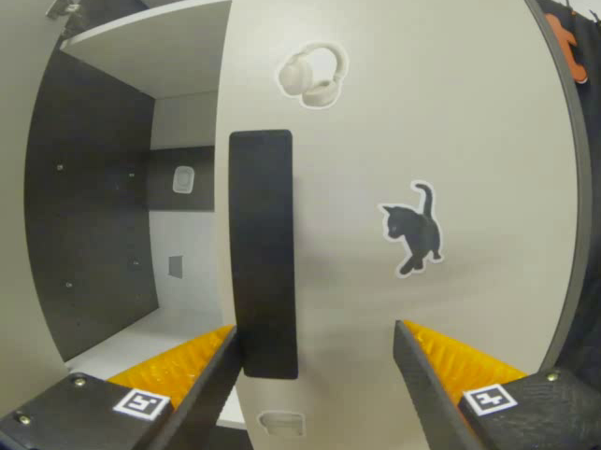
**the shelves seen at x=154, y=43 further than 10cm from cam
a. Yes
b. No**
a

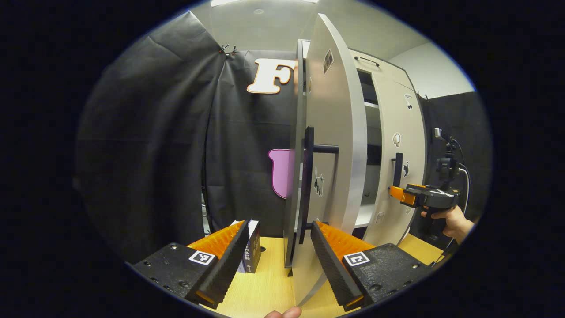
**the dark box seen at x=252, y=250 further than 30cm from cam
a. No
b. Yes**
b

